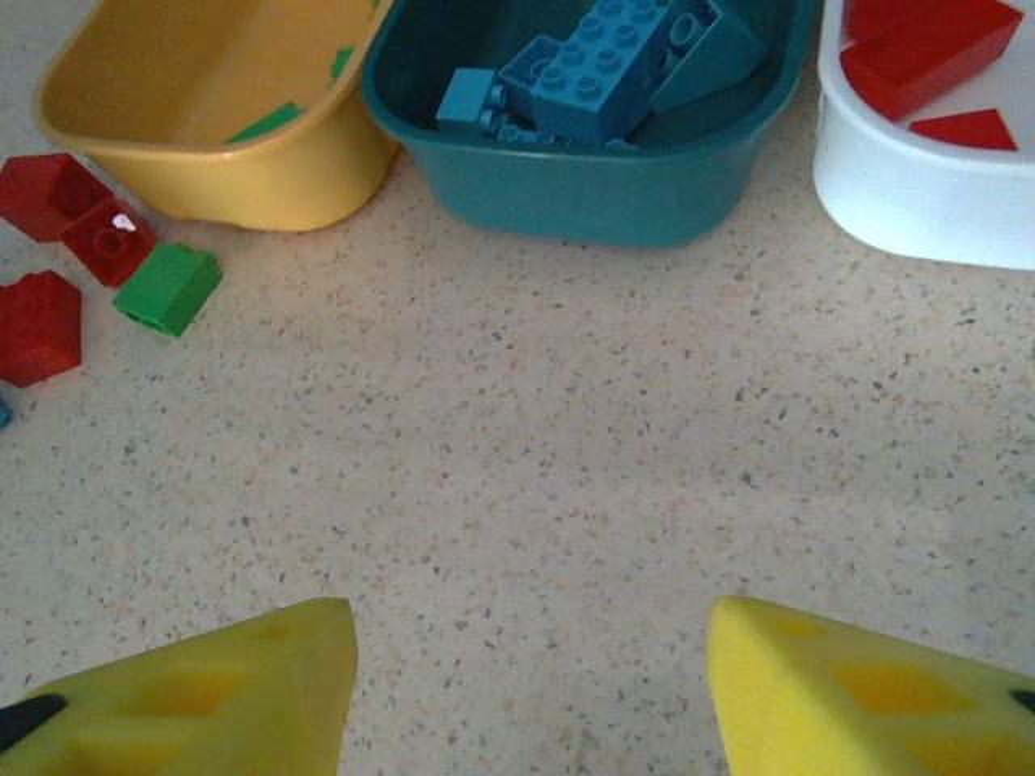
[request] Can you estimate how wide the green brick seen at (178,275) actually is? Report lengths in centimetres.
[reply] 3.4 centimetres
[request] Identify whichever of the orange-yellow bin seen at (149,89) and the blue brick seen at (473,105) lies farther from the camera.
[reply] The orange-yellow bin
